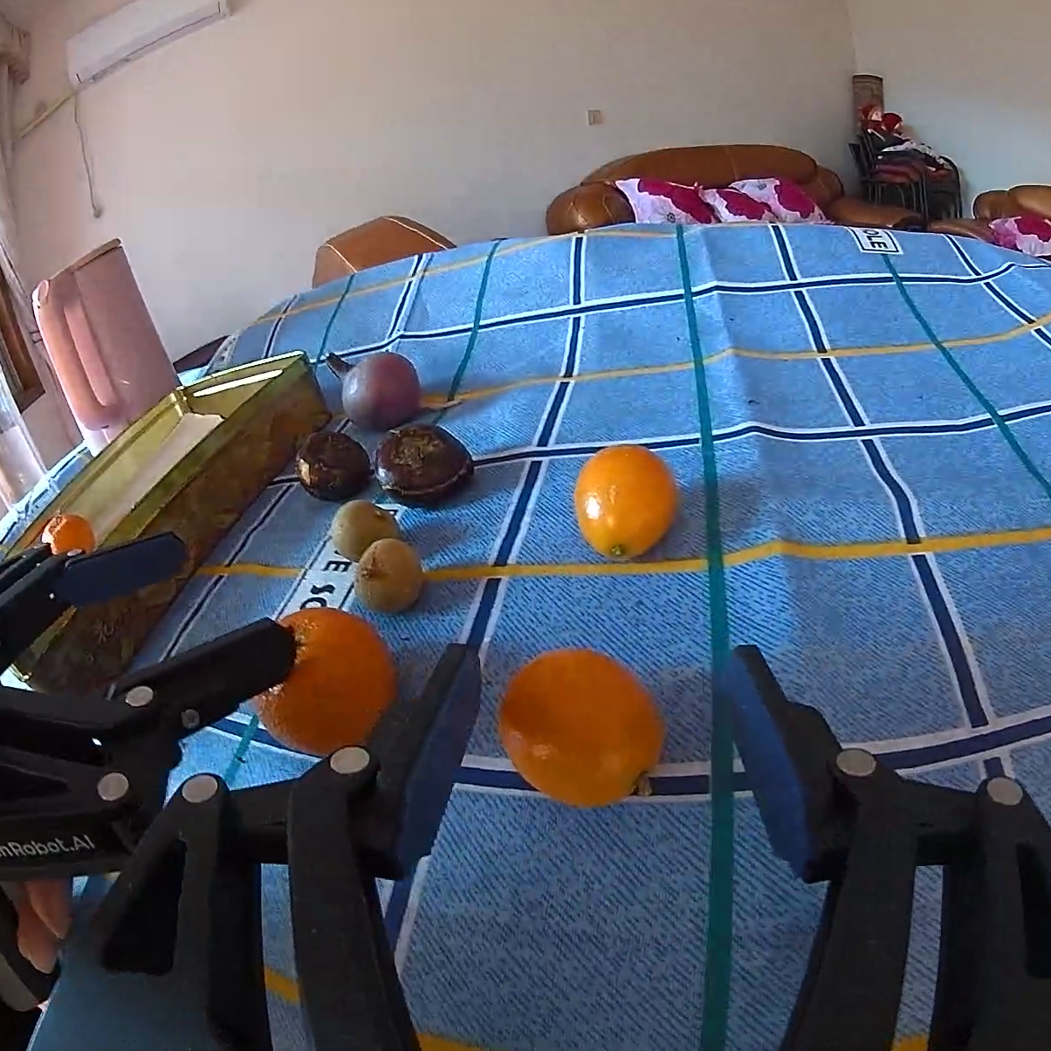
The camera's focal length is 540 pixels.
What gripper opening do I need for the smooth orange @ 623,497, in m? 0.035 meters
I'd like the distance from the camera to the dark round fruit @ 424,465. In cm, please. 22.5 centimeters
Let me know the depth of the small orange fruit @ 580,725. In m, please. 0.110 meters
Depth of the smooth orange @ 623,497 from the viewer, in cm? 17.7 centimeters
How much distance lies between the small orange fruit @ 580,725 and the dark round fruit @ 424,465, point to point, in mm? 151 millimeters
